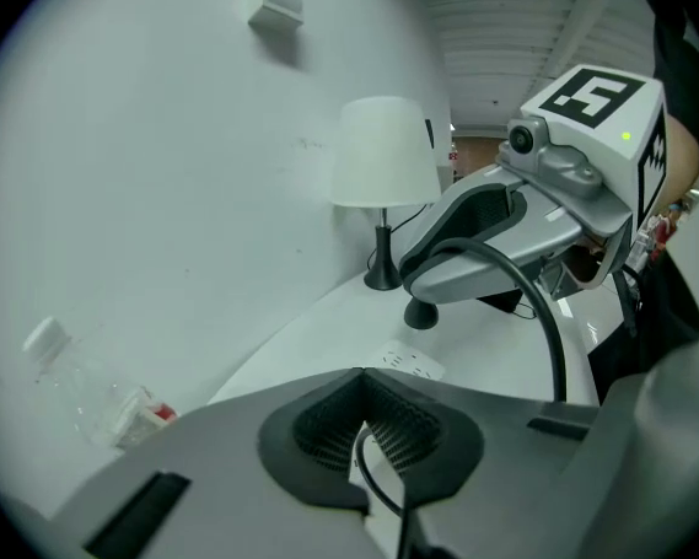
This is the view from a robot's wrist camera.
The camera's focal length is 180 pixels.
Comparing the spot at pixel (344, 170) with the spot at pixel (292, 320), the object at greater depth is the spot at pixel (292, 320).
The distance between the camera and the spot at pixel (288, 289) comes out to 33.4 cm.
In camera coordinates, the spot at pixel (339, 333) has a depth of 31.2 cm.
The camera is separated from the spot at pixel (382, 157) by 23.9 cm.
The image puts the spot at pixel (399, 281) at a depth of 41.0 cm.
The depth of the spot at pixel (331, 138) is 32.6 cm.
